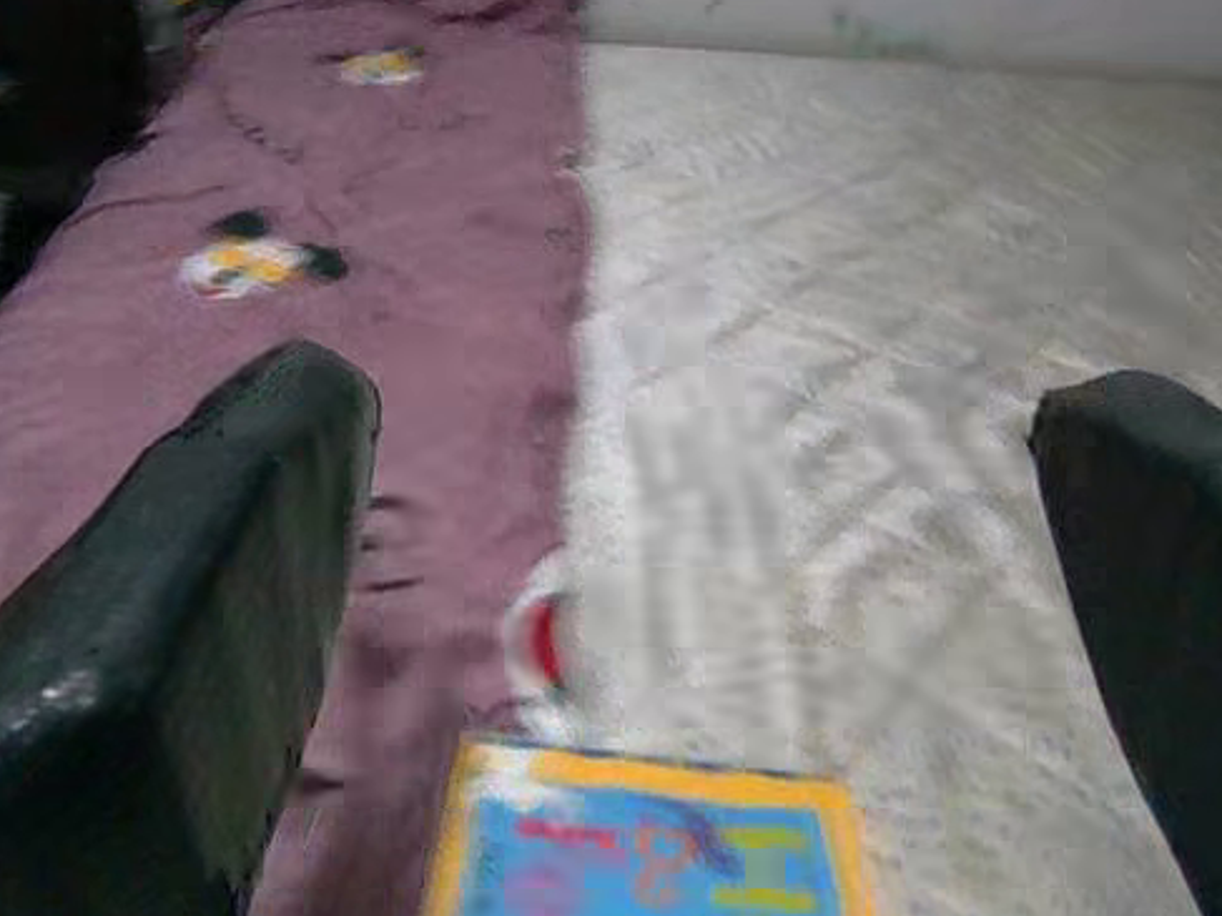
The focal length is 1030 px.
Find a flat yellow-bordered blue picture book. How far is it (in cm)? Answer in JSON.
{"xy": [651, 884], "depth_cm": 41.5}
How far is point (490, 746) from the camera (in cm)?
45.3
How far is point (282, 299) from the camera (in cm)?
75.4
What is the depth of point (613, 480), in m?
0.64
